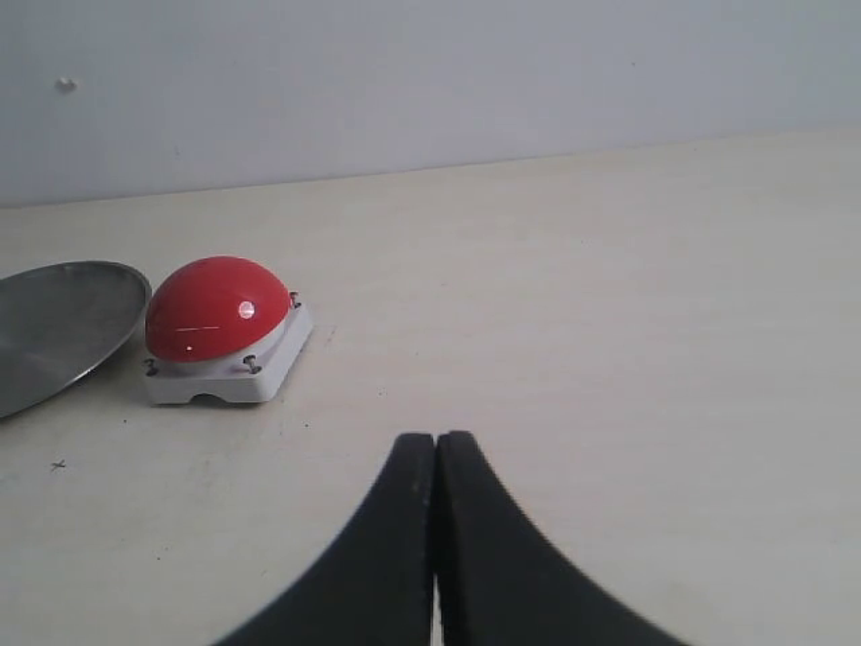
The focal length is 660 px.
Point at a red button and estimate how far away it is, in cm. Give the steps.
Location: (214, 308)
Edge pixels: (144, 330), (311, 330)
Size in the image = 311 - 144 = 167 px
True size: about 10.6 cm
Depth = focal length * true size / size in the image = 660 * 10.6 / 167 = 41.9 cm
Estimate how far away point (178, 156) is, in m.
0.729
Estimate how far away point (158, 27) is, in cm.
64.4
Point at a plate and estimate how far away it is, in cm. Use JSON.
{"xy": [61, 331], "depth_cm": 51.7}
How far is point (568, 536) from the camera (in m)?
0.315
